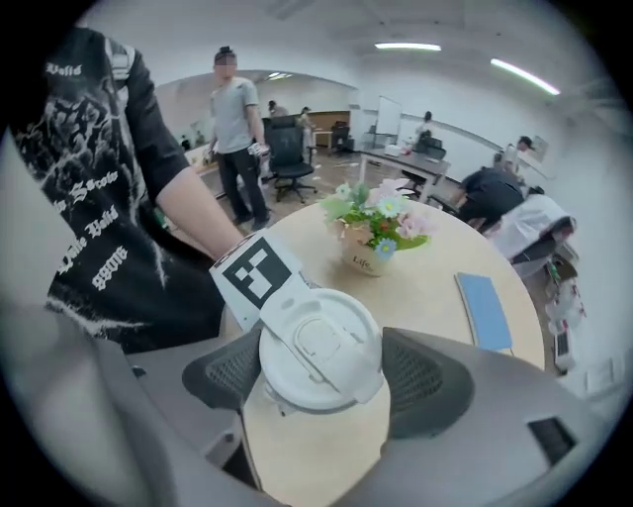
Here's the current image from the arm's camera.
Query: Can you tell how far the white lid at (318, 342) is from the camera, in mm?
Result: 84 mm
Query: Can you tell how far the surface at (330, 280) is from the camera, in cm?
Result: 34.4 cm
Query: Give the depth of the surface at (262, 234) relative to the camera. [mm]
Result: 138 mm
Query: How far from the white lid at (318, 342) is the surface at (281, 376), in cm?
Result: 3.6 cm
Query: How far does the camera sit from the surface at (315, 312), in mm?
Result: 96 mm
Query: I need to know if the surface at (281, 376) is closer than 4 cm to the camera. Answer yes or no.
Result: no
